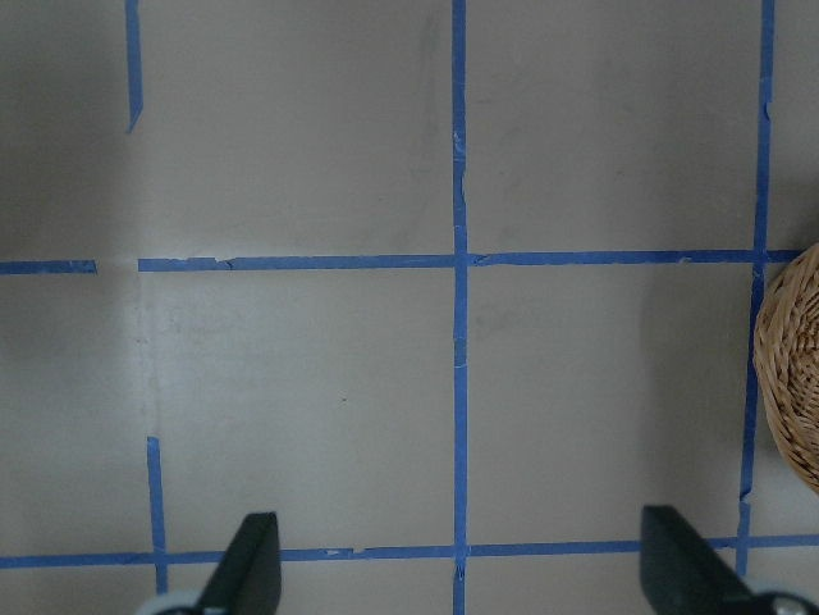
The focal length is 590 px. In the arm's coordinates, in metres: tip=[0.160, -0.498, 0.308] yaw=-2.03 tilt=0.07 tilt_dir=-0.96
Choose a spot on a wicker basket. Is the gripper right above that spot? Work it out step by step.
Wicker basket: pixel (786, 336)
Where the gripper would land: (418, 365)
Gap right in the picture: about 0.248 m
Gap up in the picture: about 0.023 m
Picture right, in the arm's axes = (cos(yaw), sin(yaw)) = (cos(-2.03), sin(-2.03)) = (-0.443, -0.896)
Picture up, in the arm's axes = (-sin(yaw), cos(yaw)) = (0.896, -0.443)
Move = gap right * picture right + gap up * picture up = 0.248 * (-0.443, -0.896) + 0.023 * (0.896, -0.443) = (-0.089, -0.232) m
Goal = tip + move = (0.160, -0.498) + (-0.089, -0.232) = (0.071, -0.730) m
Length of the move = sqrt((-0.089)^2 + (-0.232)^2) = 0.248 m
Lined up (within 0.02 m)? 0.248 >= 0.02, so no
